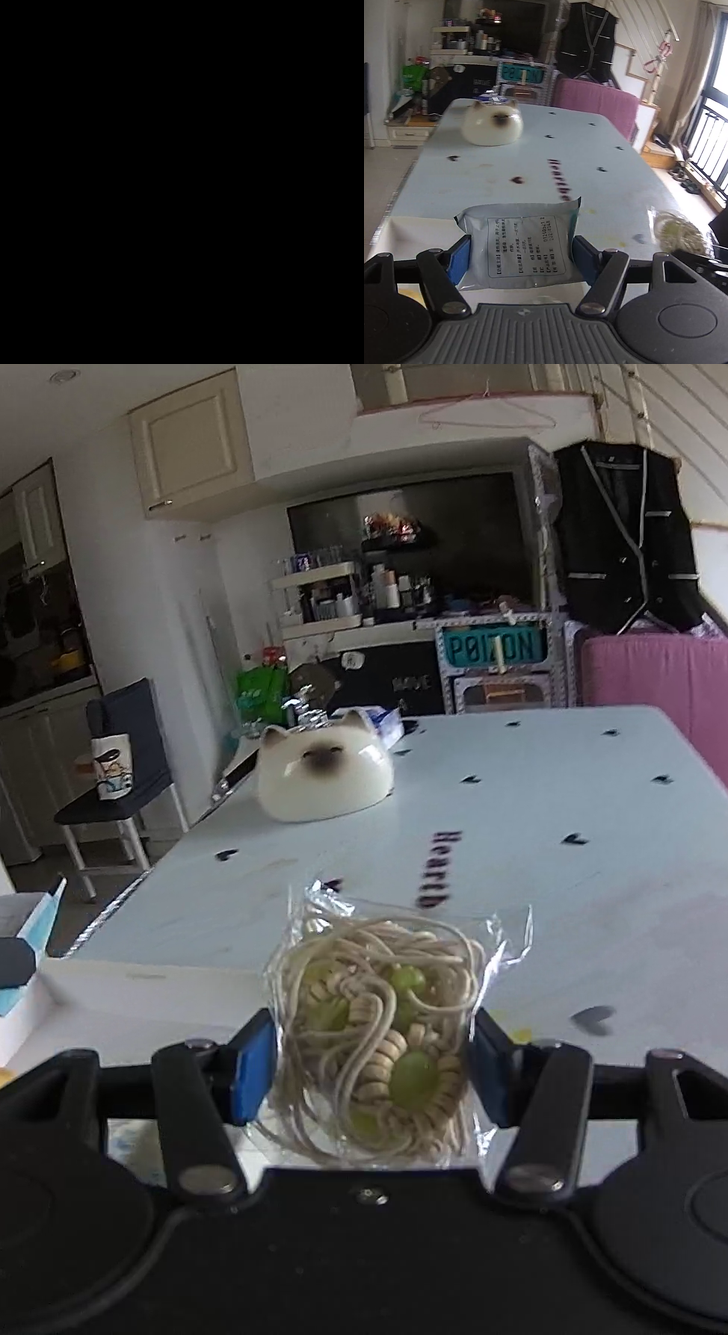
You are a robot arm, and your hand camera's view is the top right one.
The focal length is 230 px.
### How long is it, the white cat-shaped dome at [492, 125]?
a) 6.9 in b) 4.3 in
a

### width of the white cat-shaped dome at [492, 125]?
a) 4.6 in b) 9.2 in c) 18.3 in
a

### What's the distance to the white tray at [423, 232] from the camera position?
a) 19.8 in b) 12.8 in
b

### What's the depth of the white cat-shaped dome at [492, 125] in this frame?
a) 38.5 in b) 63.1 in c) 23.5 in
c

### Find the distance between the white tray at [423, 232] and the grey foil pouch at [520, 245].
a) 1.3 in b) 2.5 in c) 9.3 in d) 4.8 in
c

